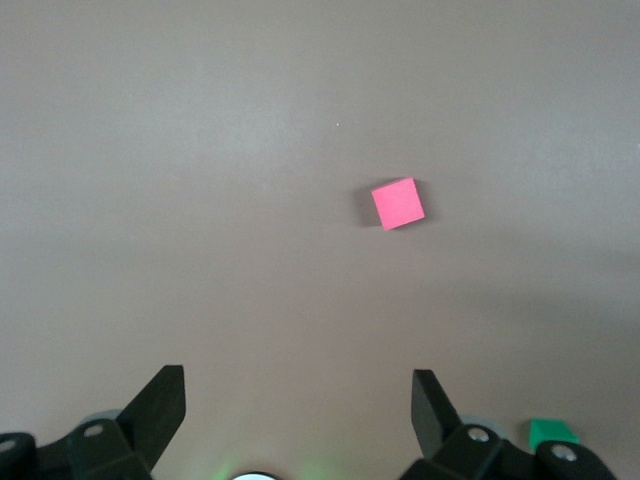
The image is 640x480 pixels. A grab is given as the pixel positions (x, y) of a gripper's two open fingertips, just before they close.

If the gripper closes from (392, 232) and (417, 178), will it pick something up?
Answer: Yes

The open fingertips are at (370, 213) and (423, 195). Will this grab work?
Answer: Yes

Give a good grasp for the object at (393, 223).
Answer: [[370, 211], [422, 193]]

